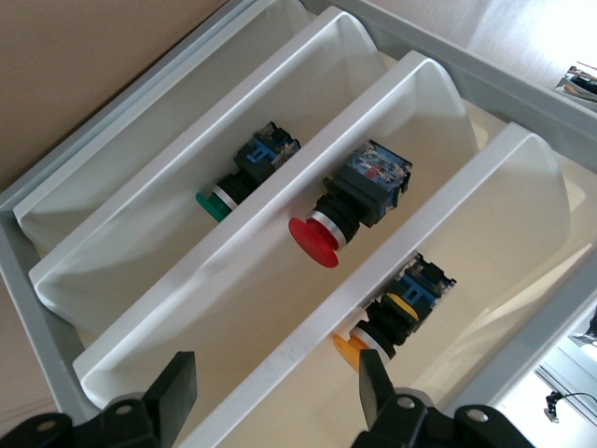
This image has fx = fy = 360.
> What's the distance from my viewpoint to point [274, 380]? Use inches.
about 6.5 in
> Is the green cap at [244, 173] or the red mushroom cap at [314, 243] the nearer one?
the red mushroom cap
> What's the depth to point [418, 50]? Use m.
about 0.210 m
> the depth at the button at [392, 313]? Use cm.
about 22.1 cm
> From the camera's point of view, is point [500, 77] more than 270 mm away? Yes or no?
no
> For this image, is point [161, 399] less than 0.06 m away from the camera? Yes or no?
no
